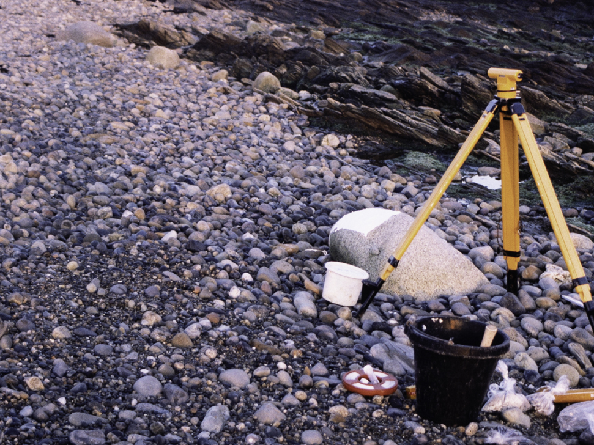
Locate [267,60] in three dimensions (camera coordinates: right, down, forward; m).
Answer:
(-0.48, -2.76, 13.32)

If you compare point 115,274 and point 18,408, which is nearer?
point 18,408

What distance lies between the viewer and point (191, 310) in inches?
194

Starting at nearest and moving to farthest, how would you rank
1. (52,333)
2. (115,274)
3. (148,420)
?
(148,420) → (52,333) → (115,274)

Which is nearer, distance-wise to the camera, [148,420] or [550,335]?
[148,420]

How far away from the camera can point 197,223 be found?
20.5ft

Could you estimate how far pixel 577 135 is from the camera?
10.2 m

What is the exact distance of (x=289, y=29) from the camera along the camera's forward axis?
1745cm

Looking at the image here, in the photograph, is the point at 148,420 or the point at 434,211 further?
the point at 434,211

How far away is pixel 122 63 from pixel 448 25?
10664 millimetres

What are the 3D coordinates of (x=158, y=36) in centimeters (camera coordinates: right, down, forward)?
(-248, -339, 1456)

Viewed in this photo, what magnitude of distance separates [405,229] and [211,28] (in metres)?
11.8

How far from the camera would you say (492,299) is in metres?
5.28

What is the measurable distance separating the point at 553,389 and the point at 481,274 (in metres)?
1.64

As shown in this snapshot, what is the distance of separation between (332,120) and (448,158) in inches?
73.9

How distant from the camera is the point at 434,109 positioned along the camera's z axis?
37.3 feet

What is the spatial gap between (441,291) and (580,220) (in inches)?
115

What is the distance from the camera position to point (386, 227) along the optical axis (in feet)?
18.2

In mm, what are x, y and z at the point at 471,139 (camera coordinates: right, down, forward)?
(1008, -483, 4382)

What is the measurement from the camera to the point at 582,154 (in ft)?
31.9

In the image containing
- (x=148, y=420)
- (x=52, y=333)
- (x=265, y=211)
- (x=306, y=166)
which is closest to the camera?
(x=148, y=420)

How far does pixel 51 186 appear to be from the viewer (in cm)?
697

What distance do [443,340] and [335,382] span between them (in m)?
0.82
